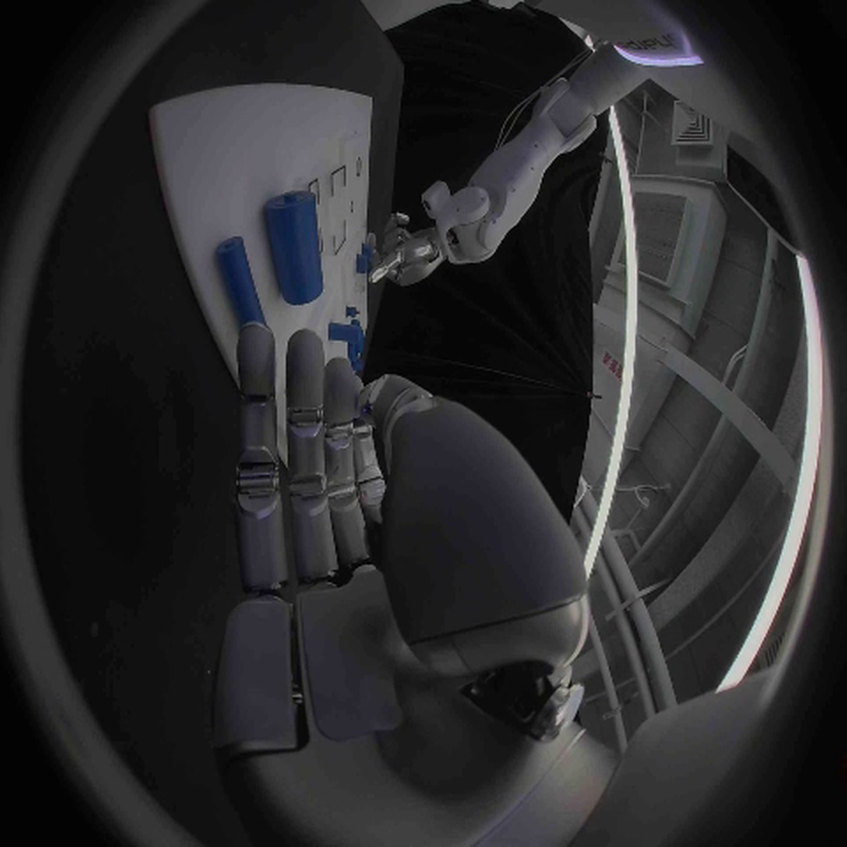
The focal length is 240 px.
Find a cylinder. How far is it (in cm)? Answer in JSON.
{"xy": [293, 244], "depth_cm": 12.4}
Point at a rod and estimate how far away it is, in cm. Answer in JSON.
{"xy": [237, 281], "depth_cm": 8.6}
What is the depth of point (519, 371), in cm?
104.2
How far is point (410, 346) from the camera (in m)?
0.96
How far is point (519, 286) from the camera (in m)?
0.97
